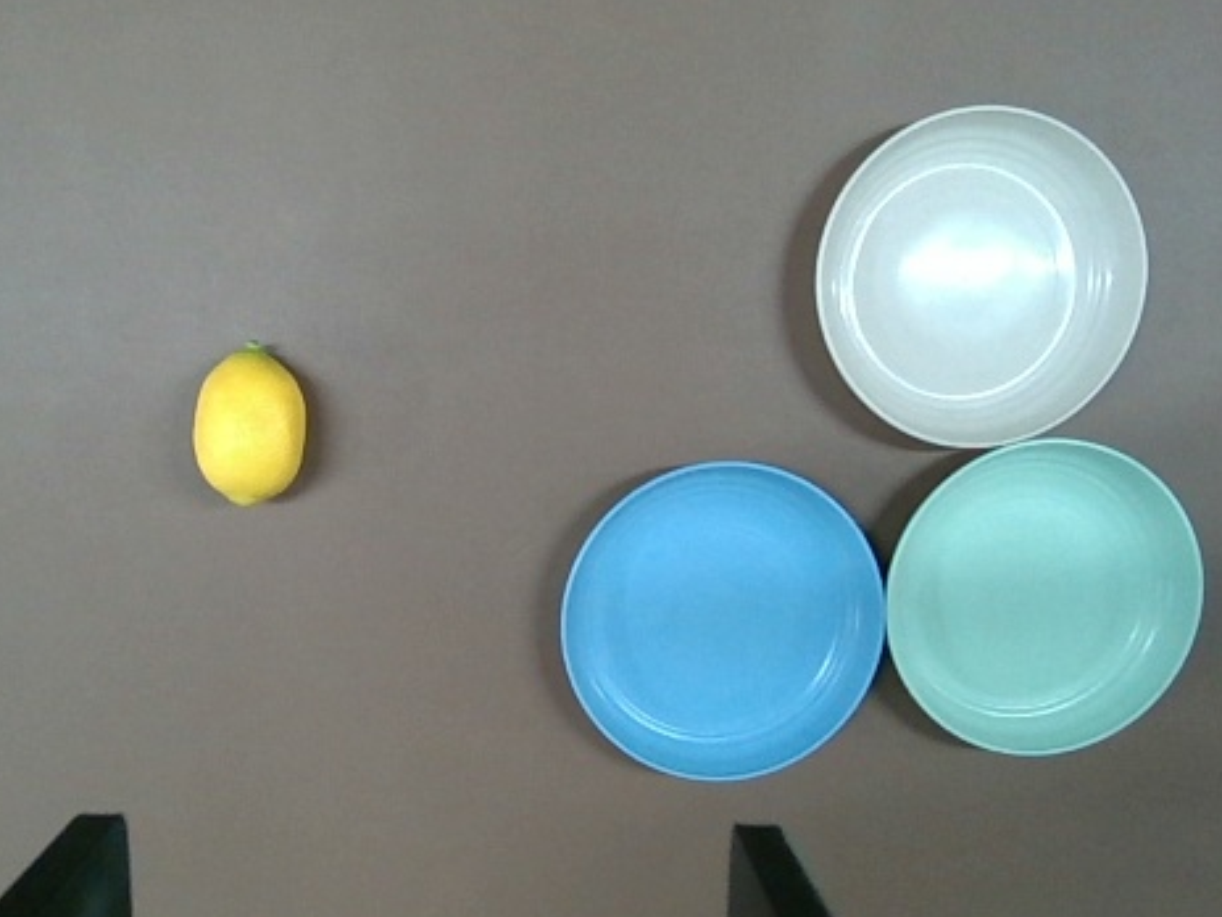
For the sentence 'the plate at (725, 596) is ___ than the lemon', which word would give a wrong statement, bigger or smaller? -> Smaller
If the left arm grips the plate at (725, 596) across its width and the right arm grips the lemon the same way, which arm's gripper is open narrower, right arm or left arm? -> Right arm
